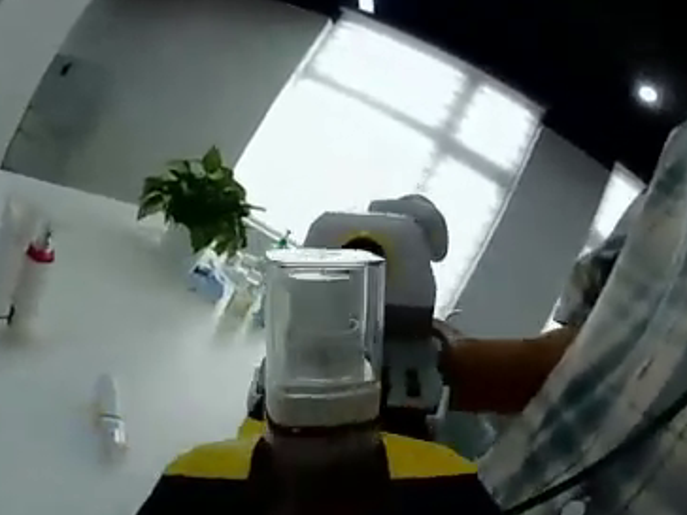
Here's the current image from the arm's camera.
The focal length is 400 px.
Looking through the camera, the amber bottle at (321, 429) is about 0.096m away.
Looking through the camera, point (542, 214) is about 2.596m away.
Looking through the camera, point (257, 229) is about 2.487m away.
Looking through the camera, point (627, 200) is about 2.581m away.
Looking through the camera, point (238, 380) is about 0.701m away.
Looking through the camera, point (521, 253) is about 2.594m away.
